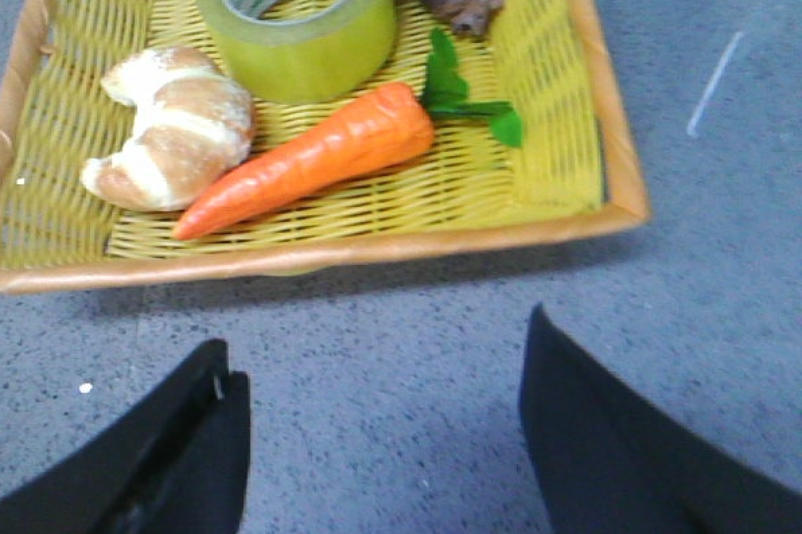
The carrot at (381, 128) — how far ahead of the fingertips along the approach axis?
22.7 cm.
